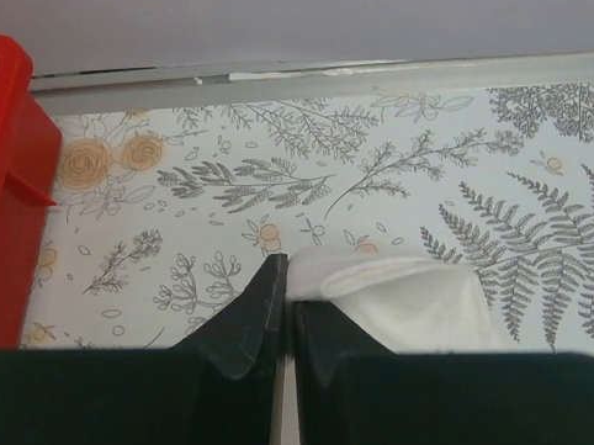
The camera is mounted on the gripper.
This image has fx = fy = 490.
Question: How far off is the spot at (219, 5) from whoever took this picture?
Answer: 0.287m

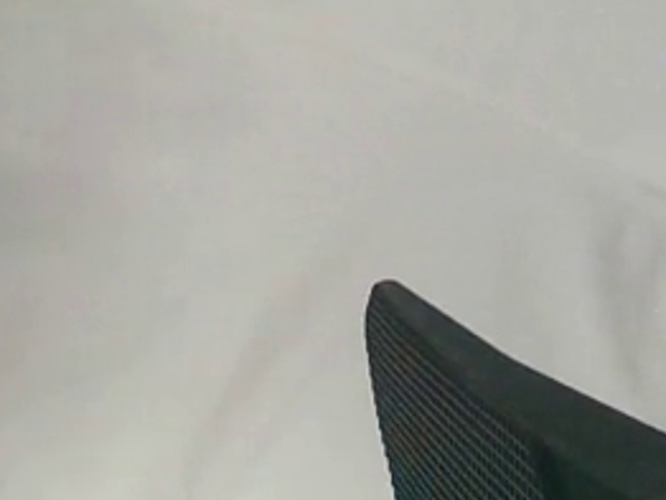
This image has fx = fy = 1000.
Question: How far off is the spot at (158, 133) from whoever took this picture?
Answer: 0.260m

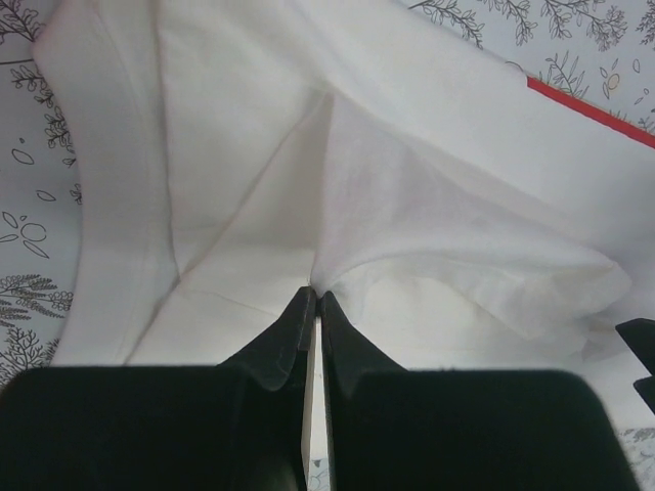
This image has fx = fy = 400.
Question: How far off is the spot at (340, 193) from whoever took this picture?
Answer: 0.163m

